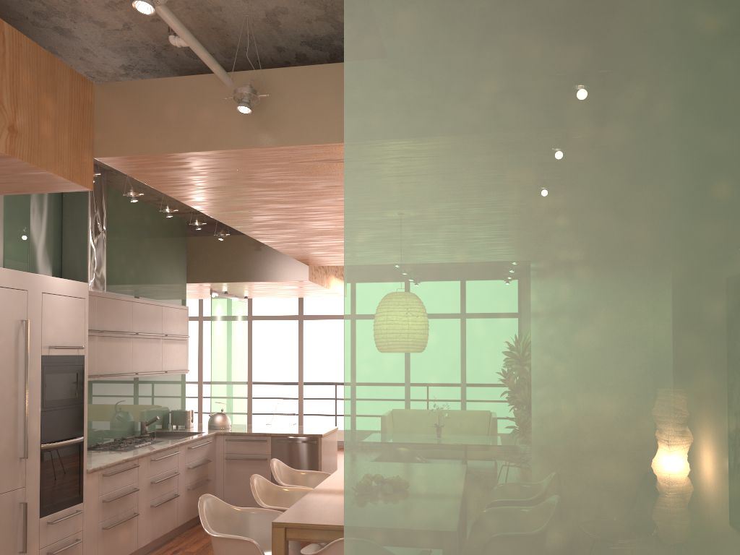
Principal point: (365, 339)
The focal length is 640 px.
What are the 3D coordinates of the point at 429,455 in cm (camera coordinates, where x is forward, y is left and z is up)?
(199, -20, -36)

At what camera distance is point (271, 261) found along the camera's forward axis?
7.67 m

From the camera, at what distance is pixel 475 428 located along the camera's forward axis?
1.96 meters

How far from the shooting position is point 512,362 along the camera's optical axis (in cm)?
195

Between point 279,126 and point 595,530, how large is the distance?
2376mm

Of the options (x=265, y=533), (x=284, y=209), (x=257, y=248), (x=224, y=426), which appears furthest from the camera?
(x=257, y=248)

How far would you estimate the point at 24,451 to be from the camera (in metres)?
4.03

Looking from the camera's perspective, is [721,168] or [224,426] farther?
[224,426]

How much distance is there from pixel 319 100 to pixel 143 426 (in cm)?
460

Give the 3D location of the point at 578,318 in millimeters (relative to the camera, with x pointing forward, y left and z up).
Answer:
(1915, -640, 63)

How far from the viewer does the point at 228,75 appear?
126 inches

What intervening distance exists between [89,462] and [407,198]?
405 cm

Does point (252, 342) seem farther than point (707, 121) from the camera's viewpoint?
Yes

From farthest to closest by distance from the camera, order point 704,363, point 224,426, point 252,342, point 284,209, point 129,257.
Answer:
point 252,342 → point 224,426 → point 129,257 → point 284,209 → point 704,363

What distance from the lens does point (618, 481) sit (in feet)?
6.18

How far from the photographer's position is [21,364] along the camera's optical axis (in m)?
4.05

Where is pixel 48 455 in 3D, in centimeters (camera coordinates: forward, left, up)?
(431, 214, -78)

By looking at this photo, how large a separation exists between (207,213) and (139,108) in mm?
1411

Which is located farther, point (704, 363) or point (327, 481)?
point (327, 481)

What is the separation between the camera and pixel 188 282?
7.86 metres

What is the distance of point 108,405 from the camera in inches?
244

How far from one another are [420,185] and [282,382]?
10422mm

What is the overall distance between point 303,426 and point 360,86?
5768 mm
